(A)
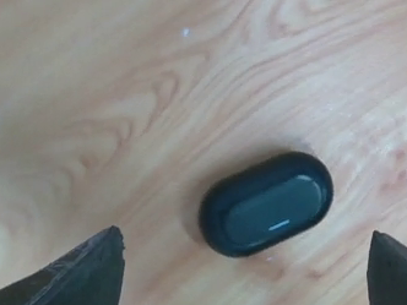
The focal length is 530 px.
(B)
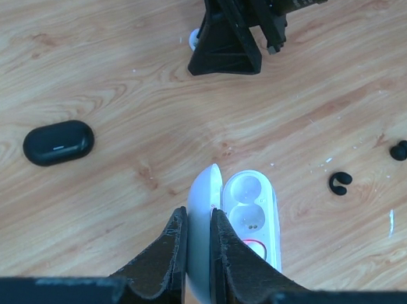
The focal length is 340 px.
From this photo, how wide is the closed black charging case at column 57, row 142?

3.9 centimeters.

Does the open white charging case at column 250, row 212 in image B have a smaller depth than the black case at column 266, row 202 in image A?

Yes.

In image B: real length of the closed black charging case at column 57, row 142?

6.7 centimeters.

